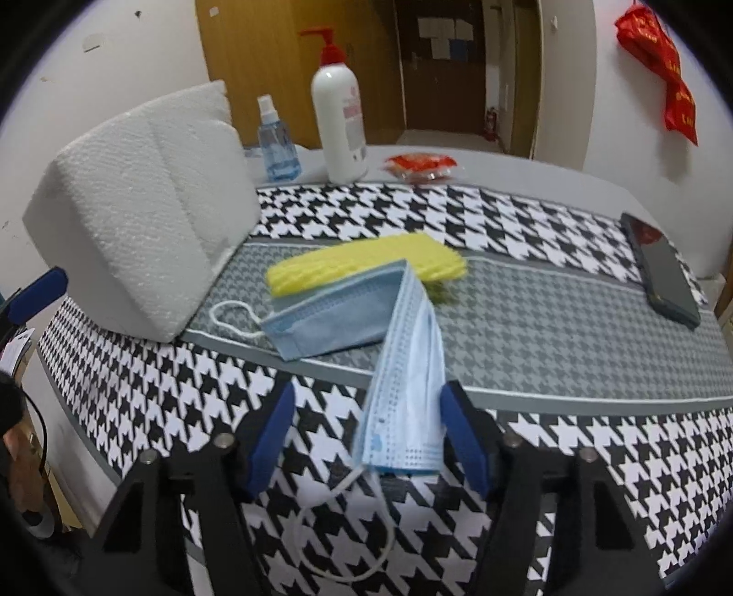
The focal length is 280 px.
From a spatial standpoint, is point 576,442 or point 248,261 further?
point 248,261

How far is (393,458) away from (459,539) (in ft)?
0.175

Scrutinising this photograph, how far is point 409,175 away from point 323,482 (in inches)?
11.57

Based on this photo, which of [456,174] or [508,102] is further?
[508,102]

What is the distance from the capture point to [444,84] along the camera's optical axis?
2.524m

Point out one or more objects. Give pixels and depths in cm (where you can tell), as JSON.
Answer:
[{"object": "red snack packet", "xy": [422, 165], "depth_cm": 27.6}, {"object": "white pump bottle", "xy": [339, 119], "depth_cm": 24.6}, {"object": "blue face mask", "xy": [403, 376], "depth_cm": 11.3}, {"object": "small blue spray bottle", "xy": [277, 142], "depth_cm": 31.4}, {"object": "dark phone", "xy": [664, 275]}]

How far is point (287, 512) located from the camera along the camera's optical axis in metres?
0.102

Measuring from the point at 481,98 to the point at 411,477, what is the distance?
3.885m

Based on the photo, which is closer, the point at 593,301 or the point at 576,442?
the point at 576,442

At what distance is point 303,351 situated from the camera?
0.155 meters

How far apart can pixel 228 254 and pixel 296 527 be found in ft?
0.724

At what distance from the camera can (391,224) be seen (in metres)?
0.240

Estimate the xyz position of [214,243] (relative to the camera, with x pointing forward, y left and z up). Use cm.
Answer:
(20.7, 12.9, 5.7)

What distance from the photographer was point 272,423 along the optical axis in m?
0.087

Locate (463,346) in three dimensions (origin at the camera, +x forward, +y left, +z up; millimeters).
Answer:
(152, -54, -20)

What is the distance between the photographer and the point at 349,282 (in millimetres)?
138

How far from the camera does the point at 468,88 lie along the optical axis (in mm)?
2472

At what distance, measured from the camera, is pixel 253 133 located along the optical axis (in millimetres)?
1242
